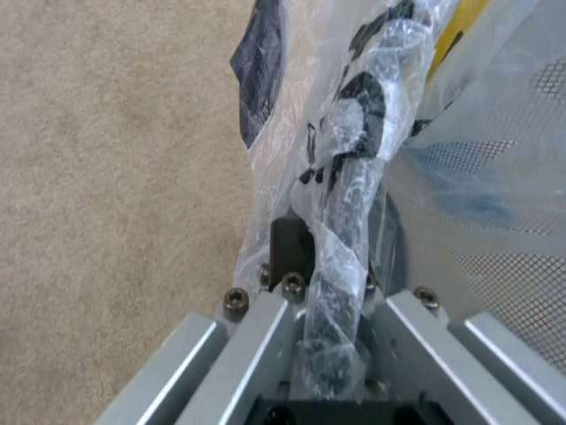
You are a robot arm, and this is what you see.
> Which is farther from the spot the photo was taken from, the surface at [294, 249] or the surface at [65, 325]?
The surface at [65, 325].
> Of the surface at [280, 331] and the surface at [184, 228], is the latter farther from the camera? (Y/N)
Y.
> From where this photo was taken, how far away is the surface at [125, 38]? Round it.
46 centimetres.
